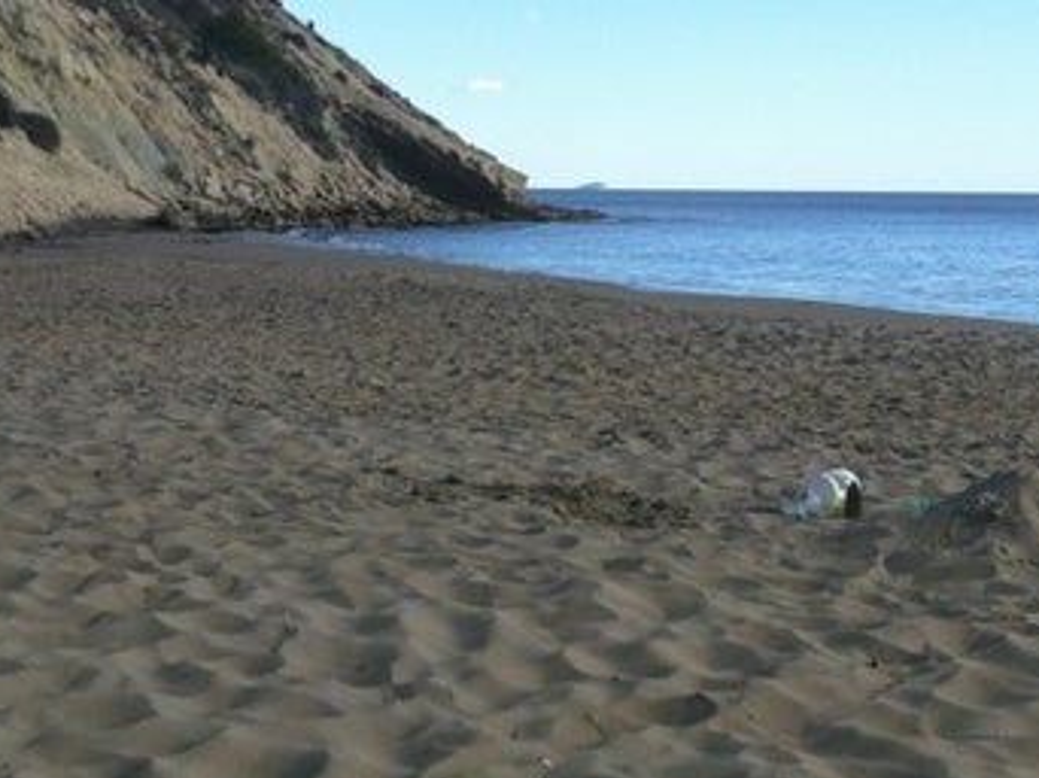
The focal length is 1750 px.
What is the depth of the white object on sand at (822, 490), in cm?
735.9
